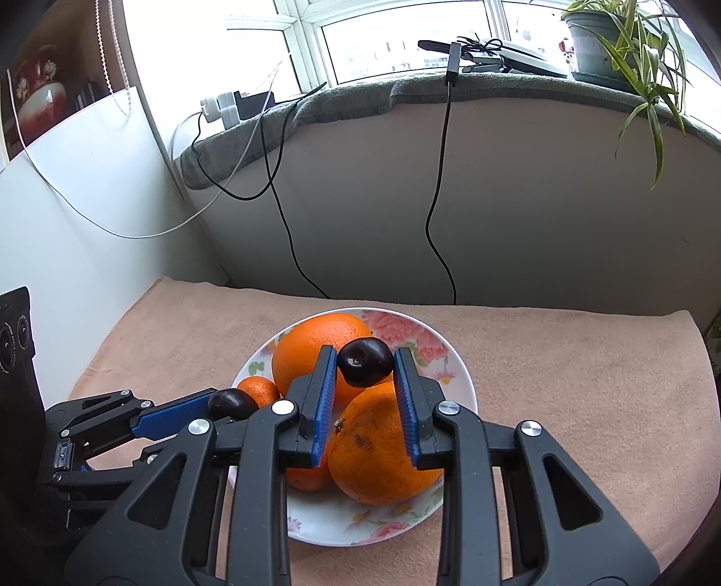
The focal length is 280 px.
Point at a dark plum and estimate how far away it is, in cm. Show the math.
Location: (364, 363)
Opposite edges: (342, 374), (389, 348)
Size in the image = sqrt((389 - 342)**2 + (374 - 348)**2) = 54 px
Real size ~ 2.3 cm
Depth = focal length * real size / size in the image = 280 * 2.3 / 54 = 11.9 cm
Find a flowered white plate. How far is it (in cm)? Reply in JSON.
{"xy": [324, 517], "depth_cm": 11.9}
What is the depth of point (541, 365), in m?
0.177
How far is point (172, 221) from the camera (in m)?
0.468
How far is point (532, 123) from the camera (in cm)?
21.8
